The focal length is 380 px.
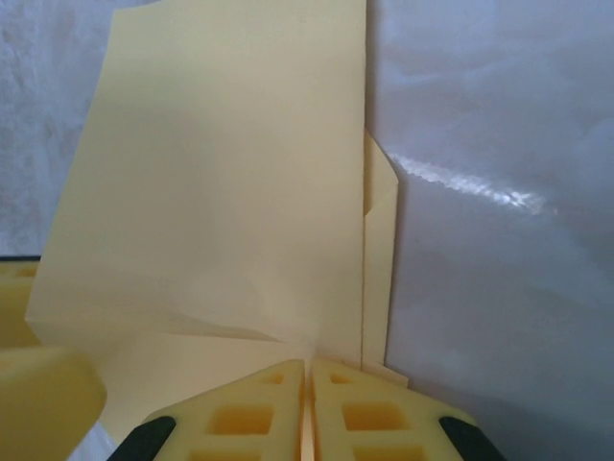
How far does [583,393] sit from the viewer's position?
6.2 centimetres

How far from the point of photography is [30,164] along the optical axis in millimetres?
221

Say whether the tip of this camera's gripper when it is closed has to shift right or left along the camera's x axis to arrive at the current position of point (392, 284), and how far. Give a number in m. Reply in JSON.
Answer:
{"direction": "right", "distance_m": 0.018}

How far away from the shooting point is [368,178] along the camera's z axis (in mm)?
83

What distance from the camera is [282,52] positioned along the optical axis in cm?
9.7

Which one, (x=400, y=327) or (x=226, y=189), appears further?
(x=226, y=189)

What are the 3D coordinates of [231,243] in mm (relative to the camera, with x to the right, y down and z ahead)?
(-23, 3, 113)

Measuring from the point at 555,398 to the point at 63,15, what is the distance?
0.24 meters

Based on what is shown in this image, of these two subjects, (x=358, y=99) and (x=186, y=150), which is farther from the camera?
(x=186, y=150)

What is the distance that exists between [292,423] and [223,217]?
0.07 meters

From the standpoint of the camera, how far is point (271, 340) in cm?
10.3

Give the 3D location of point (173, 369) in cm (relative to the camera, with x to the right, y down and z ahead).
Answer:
(-4.8, 4.8, 13.5)

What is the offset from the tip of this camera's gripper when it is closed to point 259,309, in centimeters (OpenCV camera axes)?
(-1.4, -1.4, 1.3)

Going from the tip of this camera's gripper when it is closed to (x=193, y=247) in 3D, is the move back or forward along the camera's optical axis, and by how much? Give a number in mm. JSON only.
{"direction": "forward", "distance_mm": 33}

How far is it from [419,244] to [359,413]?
3.5 centimetres

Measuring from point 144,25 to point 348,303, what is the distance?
0.12 metres

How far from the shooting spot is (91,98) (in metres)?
0.17

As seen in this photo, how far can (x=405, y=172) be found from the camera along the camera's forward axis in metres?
0.08

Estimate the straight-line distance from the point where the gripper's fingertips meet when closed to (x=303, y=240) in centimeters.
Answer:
3.4

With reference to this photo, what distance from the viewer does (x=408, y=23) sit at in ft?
0.25

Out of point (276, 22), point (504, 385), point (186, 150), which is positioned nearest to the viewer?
point (504, 385)

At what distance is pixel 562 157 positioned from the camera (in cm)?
6.2

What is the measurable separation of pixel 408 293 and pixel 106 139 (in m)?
0.14

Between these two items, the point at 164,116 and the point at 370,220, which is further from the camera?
the point at 164,116

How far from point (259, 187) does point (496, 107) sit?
0.06 meters

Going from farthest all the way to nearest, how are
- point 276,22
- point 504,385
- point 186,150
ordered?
point 186,150
point 276,22
point 504,385

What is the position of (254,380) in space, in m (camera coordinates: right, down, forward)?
(-0.011, 0.030, 0.077)
